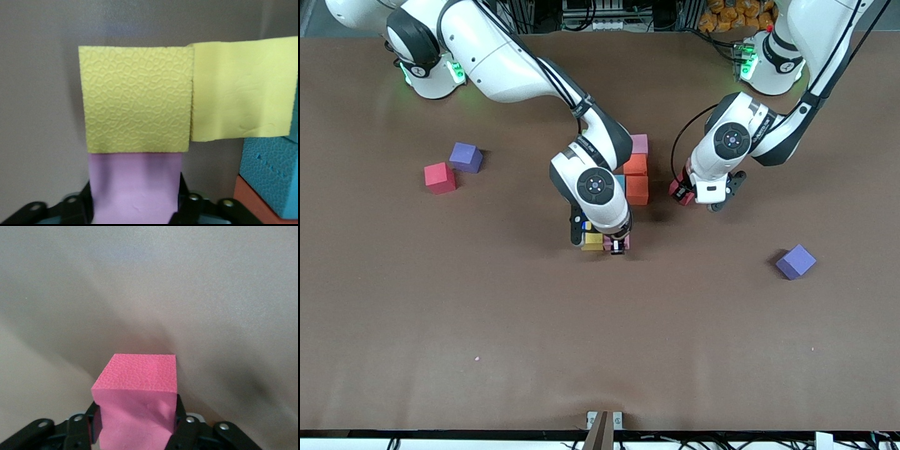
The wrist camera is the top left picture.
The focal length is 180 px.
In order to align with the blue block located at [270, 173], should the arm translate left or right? Right
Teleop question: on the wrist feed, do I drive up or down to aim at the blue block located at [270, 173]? Up
